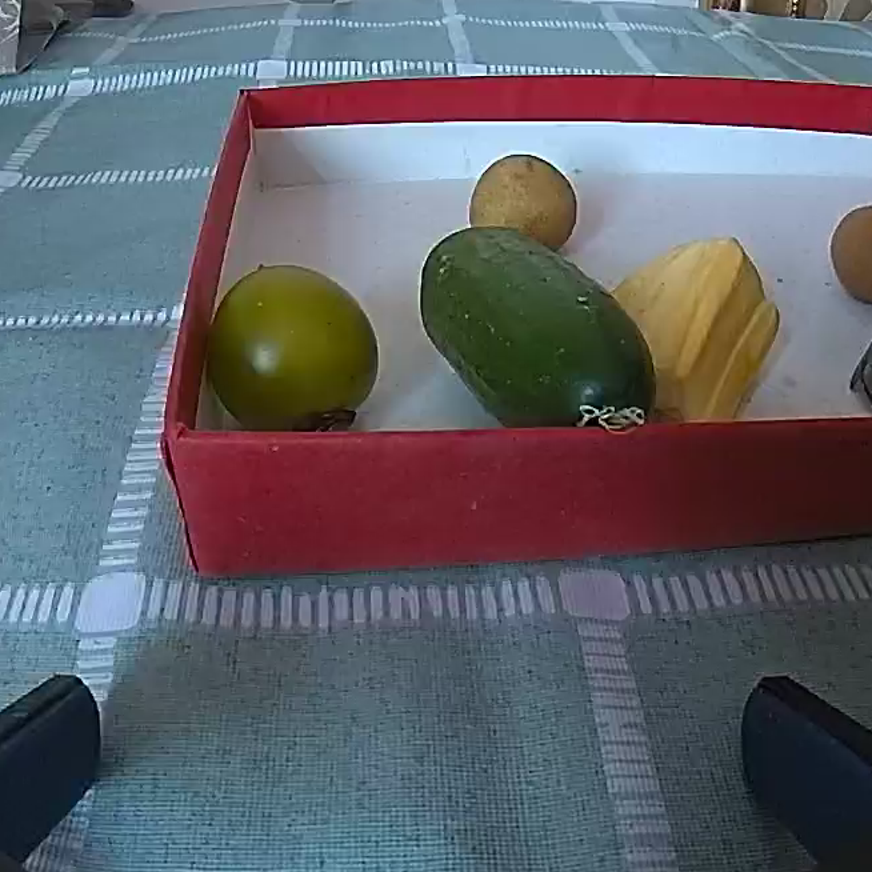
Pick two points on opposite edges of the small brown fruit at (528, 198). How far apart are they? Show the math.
Actual span ≈ 2.8 cm
Edge pixels: (476, 183), (576, 212)
Apparent span = √((576 - 476)² + (212 - 183)²) = 104 px
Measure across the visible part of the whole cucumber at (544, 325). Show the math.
Actual span ≈ 3.1 cm
Edge pixels: (468, 387), (596, 284)
Apparent span = √((596 - 468)² + (387 - 284)²) = 164 px
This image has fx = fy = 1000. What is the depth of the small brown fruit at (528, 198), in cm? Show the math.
Depth = focal length · actual span / apparent span = 1000 · 2.8 / 104 = 26.9 cm
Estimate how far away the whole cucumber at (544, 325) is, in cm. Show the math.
Depth = focal length · actual span / apparent span = 1000 · 3.1 / 164 = 18.9 cm
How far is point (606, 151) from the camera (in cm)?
32.2
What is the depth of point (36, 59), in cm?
45.4
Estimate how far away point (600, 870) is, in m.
0.14
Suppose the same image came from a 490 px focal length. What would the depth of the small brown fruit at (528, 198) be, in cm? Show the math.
Depth = focal length · actual span / apparent span = 490 · 2.8 / 104 = 13.2 cm
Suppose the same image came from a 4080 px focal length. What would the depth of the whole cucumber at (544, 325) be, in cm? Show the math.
Depth = focal length · actual span / apparent span = 4080 · 3.1 / 164 = 77.1 cm
